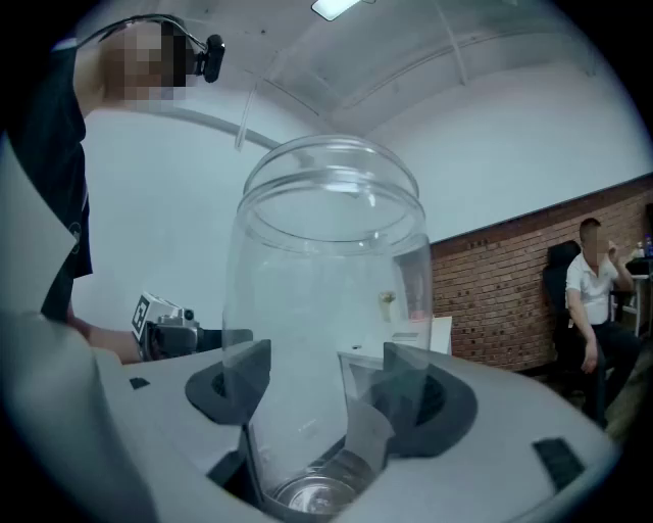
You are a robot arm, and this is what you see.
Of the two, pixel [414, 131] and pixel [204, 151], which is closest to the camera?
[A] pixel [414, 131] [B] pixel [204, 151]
[B] pixel [204, 151]

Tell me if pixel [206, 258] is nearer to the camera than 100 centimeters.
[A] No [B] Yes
[B] Yes

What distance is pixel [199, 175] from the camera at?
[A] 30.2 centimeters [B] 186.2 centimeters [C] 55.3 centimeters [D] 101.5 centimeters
[C] 55.3 centimeters

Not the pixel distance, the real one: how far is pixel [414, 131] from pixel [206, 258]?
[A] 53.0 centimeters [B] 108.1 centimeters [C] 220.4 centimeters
[C] 220.4 centimeters

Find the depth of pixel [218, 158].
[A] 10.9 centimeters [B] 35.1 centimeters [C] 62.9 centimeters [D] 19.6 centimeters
[C] 62.9 centimeters

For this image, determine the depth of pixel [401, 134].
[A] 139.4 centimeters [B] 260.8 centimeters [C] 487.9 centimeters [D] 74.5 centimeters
[A] 139.4 centimeters

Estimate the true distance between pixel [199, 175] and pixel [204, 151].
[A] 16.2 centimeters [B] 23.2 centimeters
[A] 16.2 centimeters

